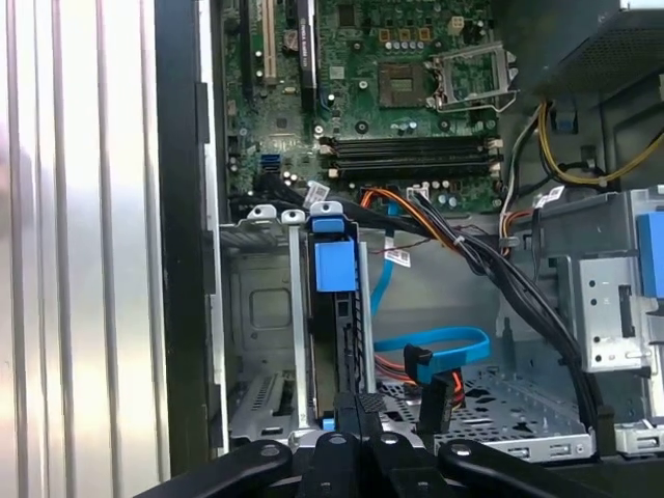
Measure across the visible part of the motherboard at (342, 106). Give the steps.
True span ≈ 24.5 cm
Endpoints: (226, 106), (505, 106)
Span in the image = 505 - 226 = 279 px
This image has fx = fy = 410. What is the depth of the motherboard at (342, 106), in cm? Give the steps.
Distance from the camera = focal length · true span / span in the image = 410 · 24.5 / 279 = 36.0 cm
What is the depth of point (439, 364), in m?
0.180
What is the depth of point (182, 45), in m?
0.204
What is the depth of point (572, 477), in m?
0.205
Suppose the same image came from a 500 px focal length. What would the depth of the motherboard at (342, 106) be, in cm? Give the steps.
Distance from the camera = focal length · true span / span in the image = 500 · 24.5 / 279 = 43.9 cm
